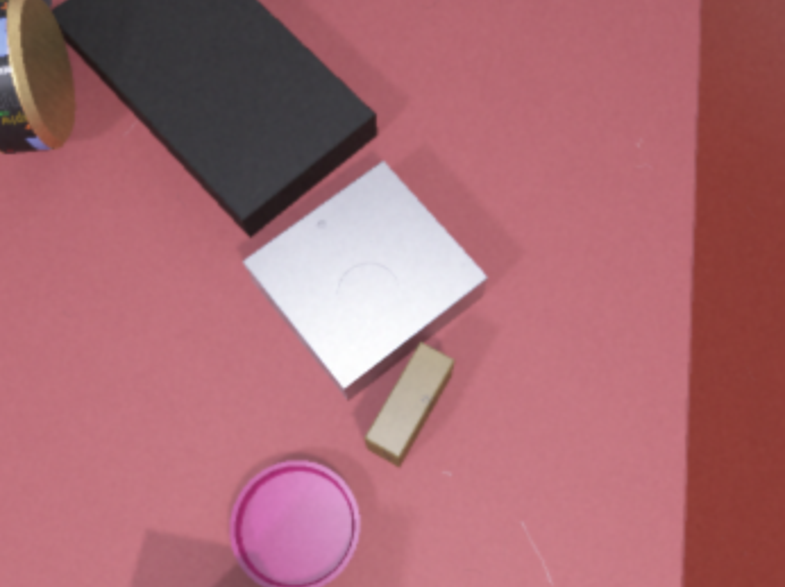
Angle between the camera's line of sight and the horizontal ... 70 degrees
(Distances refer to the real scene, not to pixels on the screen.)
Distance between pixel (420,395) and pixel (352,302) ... 6.1 cm
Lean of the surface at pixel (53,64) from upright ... 0 degrees
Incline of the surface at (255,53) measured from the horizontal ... 0 degrees
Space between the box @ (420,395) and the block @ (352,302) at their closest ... 0.6 cm
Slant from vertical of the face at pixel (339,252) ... 90 degrees
